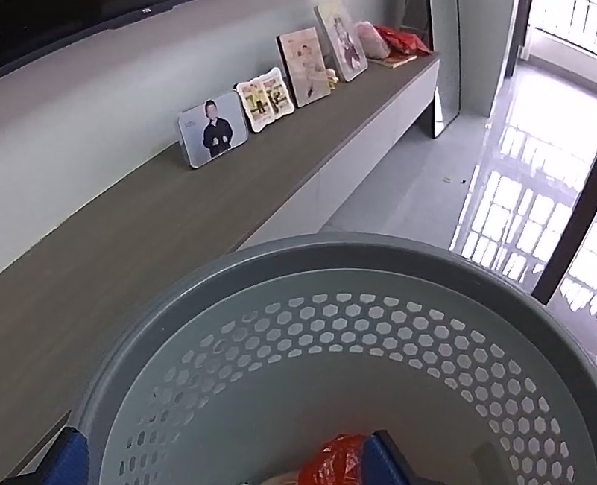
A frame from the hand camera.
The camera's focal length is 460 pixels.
Does the point at <122, 261> appear deeper in the image than the point at <551, 81>?
Answer:
Nope.
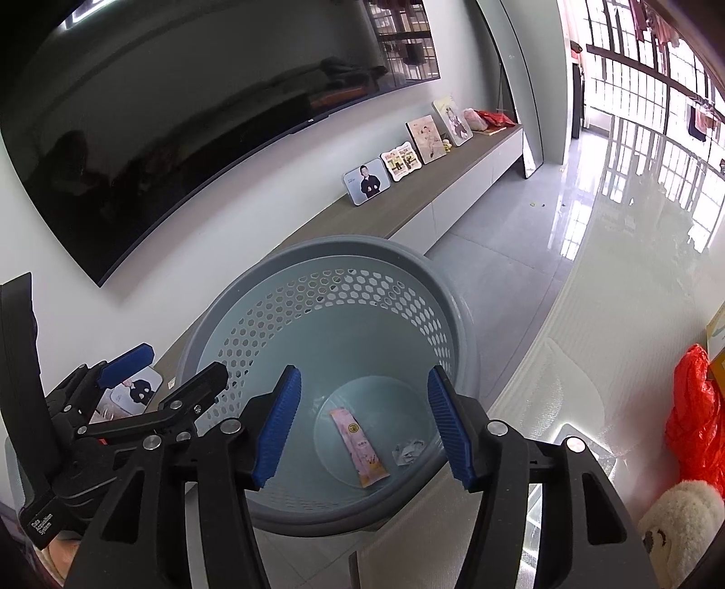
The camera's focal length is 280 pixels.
Does the point at <277, 190> appear deeper in the image than the point at <420, 97>?
Answer:
Nope.
